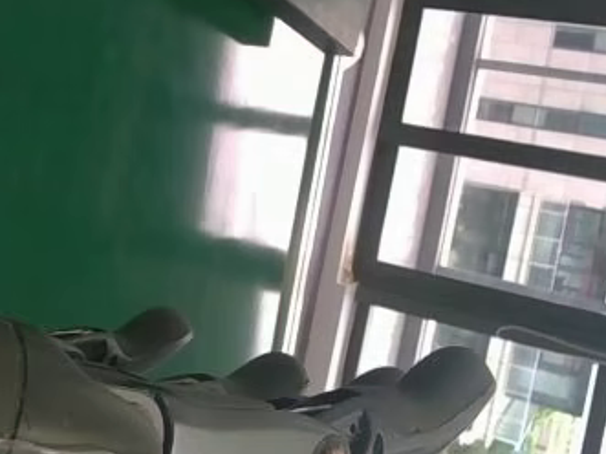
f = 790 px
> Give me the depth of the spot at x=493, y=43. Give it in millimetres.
3338 millimetres
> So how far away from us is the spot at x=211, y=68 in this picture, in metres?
0.681 metres
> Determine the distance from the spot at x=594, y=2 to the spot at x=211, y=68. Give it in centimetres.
291.8 centimetres
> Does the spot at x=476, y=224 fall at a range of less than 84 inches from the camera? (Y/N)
N
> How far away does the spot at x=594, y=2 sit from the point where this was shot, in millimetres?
3193 millimetres
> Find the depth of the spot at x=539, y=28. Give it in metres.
3.274 metres
